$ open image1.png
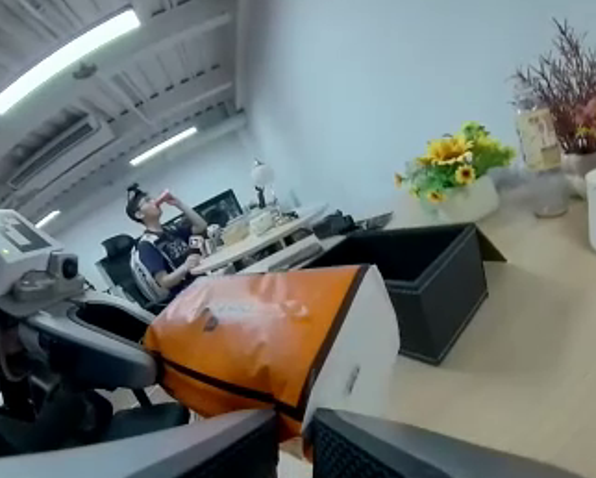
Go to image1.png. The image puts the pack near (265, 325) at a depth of 0.12m.
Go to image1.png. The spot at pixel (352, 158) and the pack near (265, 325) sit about 2.04m from each other.
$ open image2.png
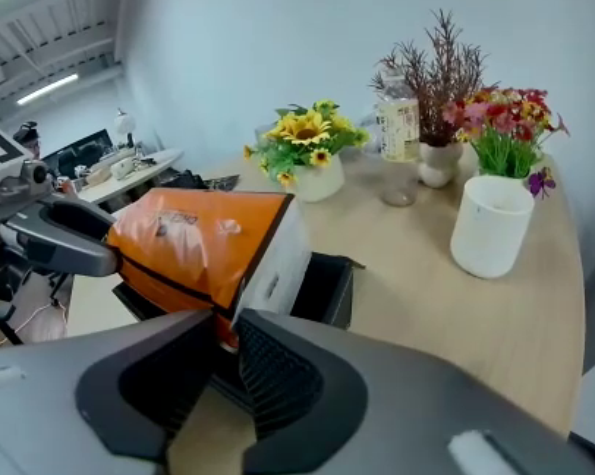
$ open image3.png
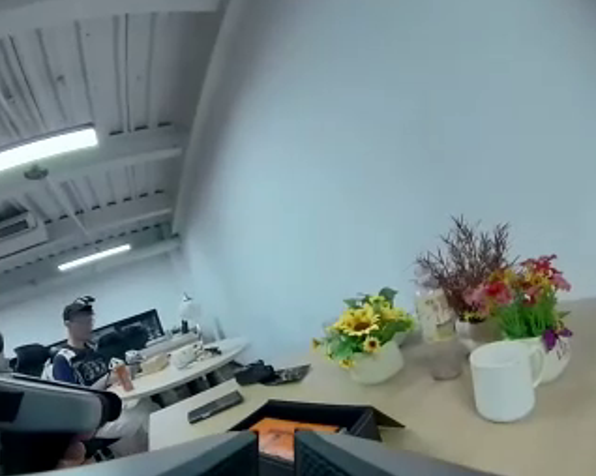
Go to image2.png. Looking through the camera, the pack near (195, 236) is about 0.12m away.
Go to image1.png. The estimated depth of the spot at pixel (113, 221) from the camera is 4.63m.
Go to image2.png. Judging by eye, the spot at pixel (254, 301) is 0.12m from the camera.
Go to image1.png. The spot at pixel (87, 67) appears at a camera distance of 1.70m.
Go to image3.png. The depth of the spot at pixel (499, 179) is 0.73m.
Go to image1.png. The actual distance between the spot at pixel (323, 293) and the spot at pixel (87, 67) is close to 2.64m.
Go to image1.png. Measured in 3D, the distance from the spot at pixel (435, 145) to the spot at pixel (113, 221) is 5.51m.
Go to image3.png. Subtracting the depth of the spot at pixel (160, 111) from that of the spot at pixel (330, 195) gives -1.34m.
